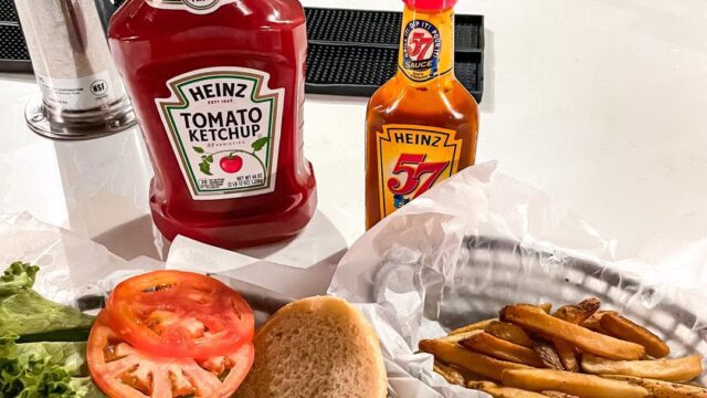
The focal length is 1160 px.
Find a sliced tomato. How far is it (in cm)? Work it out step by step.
Pixel: (180, 315)
Edge pixels: (106, 305), (253, 324)
Apparent size = √((253 - 106)² + (324 - 305)²) = 148 px
Actual size ≈ 8.0 cm
Depth = focal length × actual size / apparent size = 1160 × 8.0 / 148 = 62.7 cm
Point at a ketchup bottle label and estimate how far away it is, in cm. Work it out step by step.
Pixel: (224, 131)
Edge pixels: (208, 69), (242, 197)
Apparent size = √((242 - 208)² + (197 - 69)²) = 132 px
Actual size ≈ 7.9 cm
Depth = focal length × actual size / apparent size = 1160 × 7.9 / 132 = 69.4 cm
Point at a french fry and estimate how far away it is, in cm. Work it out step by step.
Pixel: (570, 333)
Edge pixels: (502, 310), (643, 356)
Apparent size = √((643 - 502)² + (356 - 310)²) = 148 px
Actual size ≈ 8.2 cm
Depth = focal length × actual size / apparent size = 1160 × 8.2 / 148 = 64.3 cm
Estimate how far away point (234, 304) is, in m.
0.64
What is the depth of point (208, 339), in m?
0.62
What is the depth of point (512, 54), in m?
0.95
